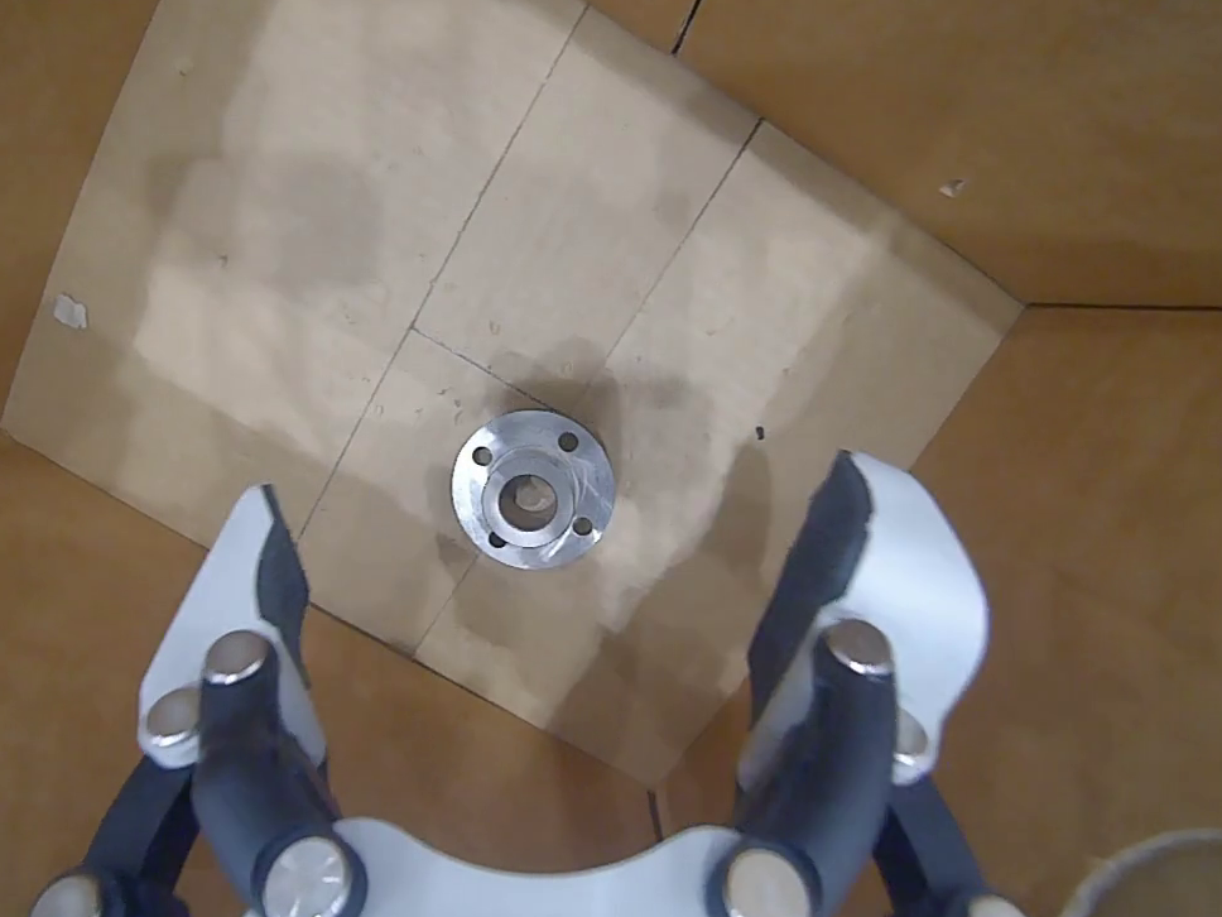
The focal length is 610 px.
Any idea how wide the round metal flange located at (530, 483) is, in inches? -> 2.1
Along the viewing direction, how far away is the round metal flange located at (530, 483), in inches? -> 8.2
